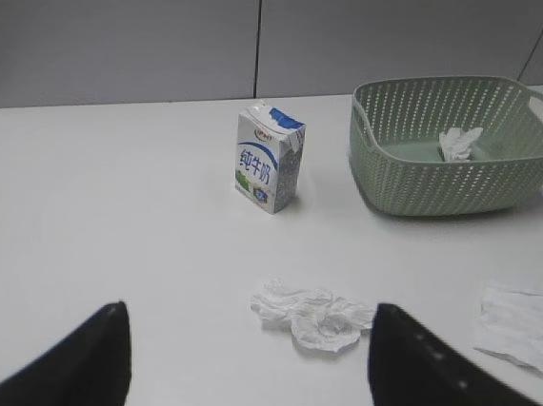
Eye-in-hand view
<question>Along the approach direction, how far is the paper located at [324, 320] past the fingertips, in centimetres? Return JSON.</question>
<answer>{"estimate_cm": 25.6}</answer>
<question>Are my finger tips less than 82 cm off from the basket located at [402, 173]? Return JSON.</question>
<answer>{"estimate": true}</answer>
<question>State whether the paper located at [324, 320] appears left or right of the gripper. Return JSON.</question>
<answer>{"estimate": "right"}</answer>
